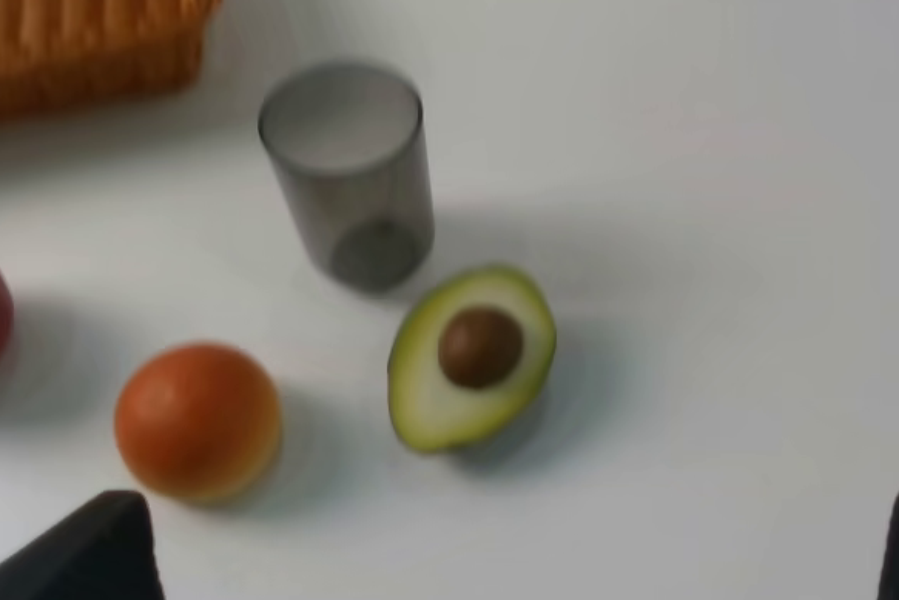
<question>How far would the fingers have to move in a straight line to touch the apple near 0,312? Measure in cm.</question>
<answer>about 37.0cm</answer>
